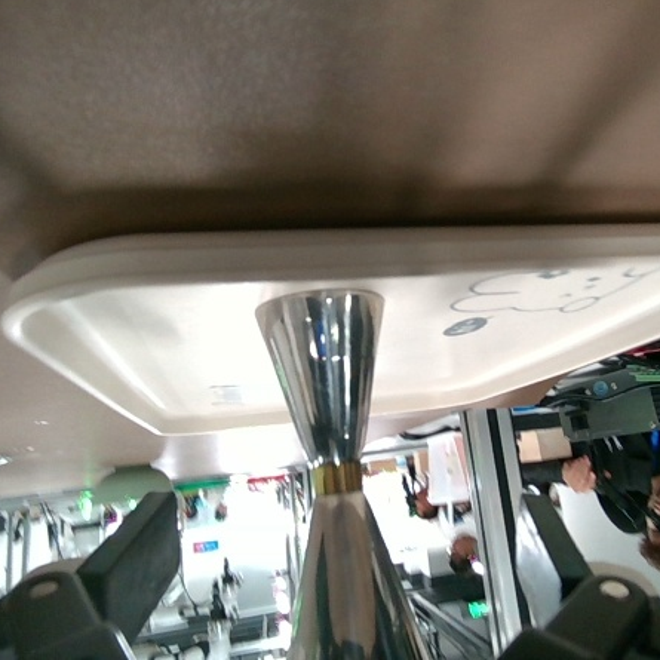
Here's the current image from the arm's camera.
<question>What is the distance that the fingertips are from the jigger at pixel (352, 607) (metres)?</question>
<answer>0.024 m.</answer>
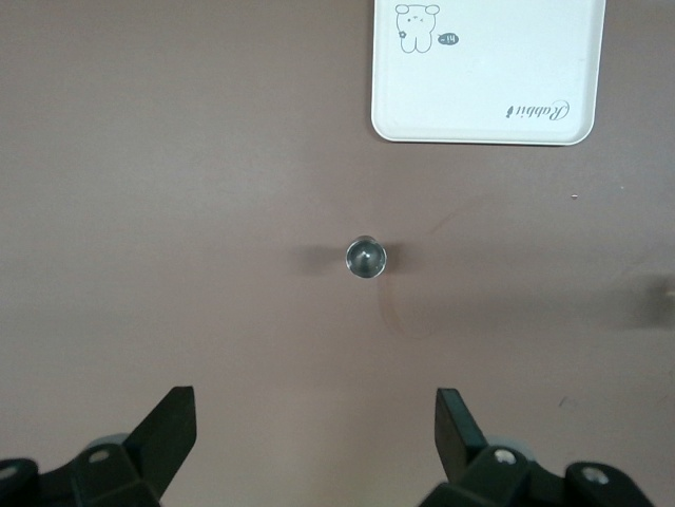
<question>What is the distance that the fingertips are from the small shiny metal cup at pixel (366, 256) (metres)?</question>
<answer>0.334 m.</answer>
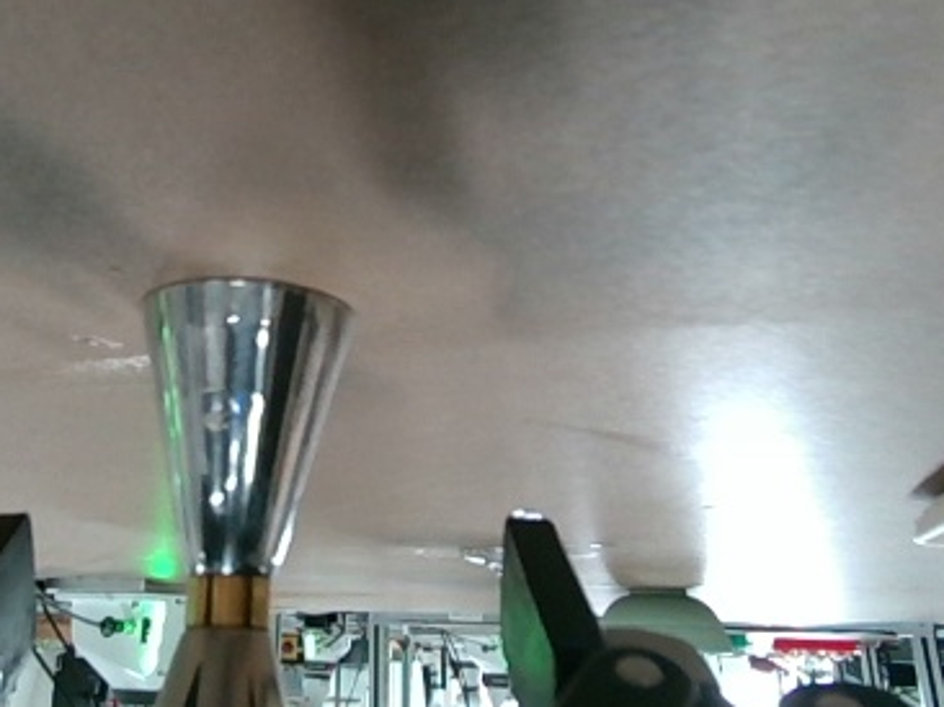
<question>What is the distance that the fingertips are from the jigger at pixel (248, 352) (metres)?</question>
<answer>0.040 m.</answer>
